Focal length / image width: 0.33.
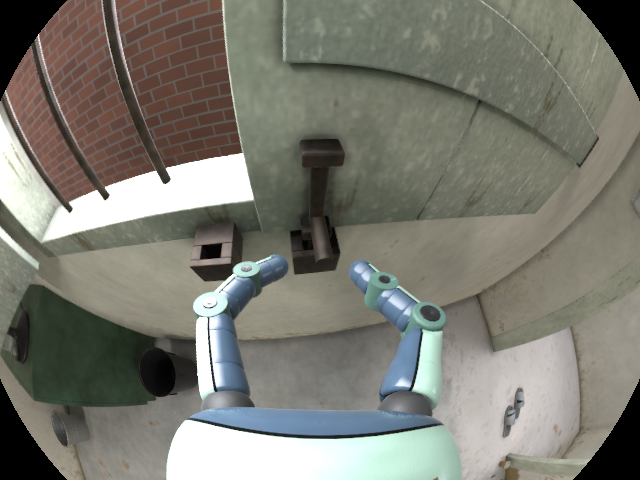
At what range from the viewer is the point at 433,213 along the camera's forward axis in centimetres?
19.8

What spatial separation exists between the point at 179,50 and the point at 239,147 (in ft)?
3.310

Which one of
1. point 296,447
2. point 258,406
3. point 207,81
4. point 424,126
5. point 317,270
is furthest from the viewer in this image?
point 207,81

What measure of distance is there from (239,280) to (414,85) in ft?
0.431

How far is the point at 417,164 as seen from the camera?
0.460 feet

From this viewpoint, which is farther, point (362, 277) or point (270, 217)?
point (270, 217)

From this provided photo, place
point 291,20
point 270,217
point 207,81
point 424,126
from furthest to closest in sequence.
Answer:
point 207,81 > point 270,217 > point 424,126 > point 291,20

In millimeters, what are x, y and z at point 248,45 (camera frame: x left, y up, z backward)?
(32, 88, -62)

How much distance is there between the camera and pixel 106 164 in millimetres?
1252

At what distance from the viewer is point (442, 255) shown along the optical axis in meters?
0.379

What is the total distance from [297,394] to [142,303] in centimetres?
83.5

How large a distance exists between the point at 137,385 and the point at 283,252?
1.213 m

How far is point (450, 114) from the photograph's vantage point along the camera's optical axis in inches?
4.06

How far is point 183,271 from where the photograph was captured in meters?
0.278

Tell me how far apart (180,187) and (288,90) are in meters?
0.171

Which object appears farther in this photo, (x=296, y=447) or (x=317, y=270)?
(x=317, y=270)

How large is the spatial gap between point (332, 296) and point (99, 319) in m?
1.029

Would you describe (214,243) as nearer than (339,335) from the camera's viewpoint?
Yes

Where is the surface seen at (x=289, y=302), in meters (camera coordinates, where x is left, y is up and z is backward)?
(0.070, -0.143, -0.464)

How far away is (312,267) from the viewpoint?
0.205 meters

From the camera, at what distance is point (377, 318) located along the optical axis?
89.2 centimetres

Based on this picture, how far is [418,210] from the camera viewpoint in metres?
0.190

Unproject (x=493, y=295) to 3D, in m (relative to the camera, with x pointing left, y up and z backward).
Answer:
(-1.137, -0.364, -1.014)
